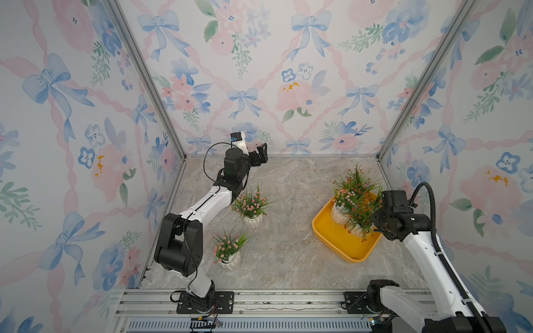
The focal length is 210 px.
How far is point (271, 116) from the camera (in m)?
1.070
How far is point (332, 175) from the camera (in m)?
1.137
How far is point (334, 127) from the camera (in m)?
1.117
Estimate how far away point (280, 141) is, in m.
1.189
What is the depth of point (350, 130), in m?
1.128
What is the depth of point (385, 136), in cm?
116.4
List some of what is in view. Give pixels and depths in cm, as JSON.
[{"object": "yellow storage box", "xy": [343, 242], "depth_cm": 82.4}, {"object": "potted plant pink front", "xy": [225, 244], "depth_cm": 74.6}, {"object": "potted plant pink flowers", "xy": [250, 206], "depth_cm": 84.1}]
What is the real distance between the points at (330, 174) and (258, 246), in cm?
55.9
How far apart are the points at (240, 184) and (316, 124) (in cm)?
61.9
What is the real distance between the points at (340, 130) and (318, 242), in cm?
60.8
